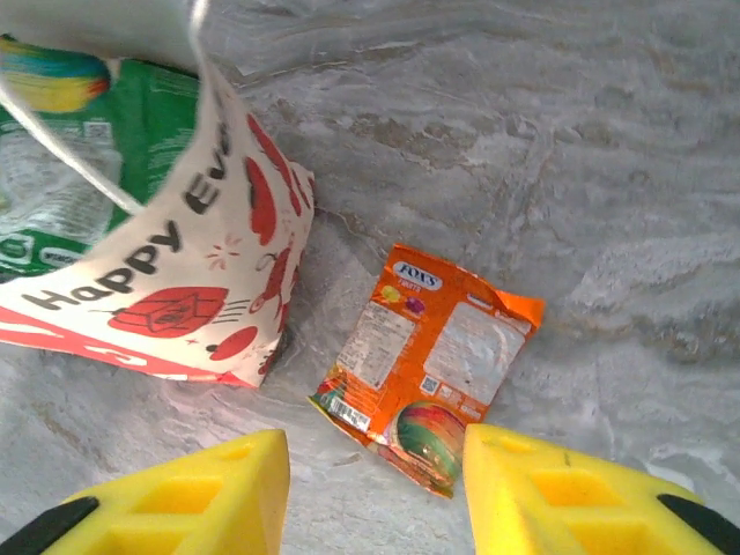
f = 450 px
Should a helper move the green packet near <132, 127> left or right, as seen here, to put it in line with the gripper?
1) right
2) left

1

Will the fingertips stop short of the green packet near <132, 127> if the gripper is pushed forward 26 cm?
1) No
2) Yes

1

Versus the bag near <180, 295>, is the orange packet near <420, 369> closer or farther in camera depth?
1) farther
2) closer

1

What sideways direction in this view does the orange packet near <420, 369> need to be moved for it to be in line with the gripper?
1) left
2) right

1

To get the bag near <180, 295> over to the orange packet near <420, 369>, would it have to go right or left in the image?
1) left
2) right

2

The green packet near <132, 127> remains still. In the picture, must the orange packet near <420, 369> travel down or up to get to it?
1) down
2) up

2

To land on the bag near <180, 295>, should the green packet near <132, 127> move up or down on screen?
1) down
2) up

1

